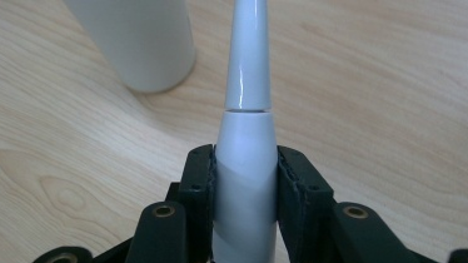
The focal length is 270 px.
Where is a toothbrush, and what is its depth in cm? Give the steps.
Location: (244, 233)
Edges: (216, 149), (276, 151)
Size in pixels = √((276 − 216)² + (151 − 149)²) = 60 px
True size ≈ 2.0 cm
Distance = focal length × true size ÷ size in pixels = 270 × 2.0 ÷ 60 = 9.0 cm
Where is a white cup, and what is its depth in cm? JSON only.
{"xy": [139, 31], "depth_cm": 16.5}
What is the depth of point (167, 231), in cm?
6.3
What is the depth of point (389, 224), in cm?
17.5
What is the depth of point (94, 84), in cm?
23.5
